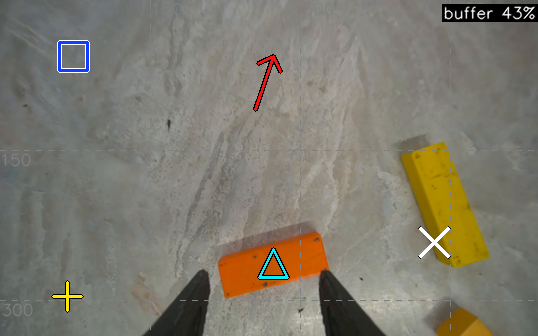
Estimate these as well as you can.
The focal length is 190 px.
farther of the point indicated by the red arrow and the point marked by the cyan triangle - The point indicated by the red arrow
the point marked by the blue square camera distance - 19.9 centimetres
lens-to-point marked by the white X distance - 15.8 centimetres
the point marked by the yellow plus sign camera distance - 17.7 centimetres
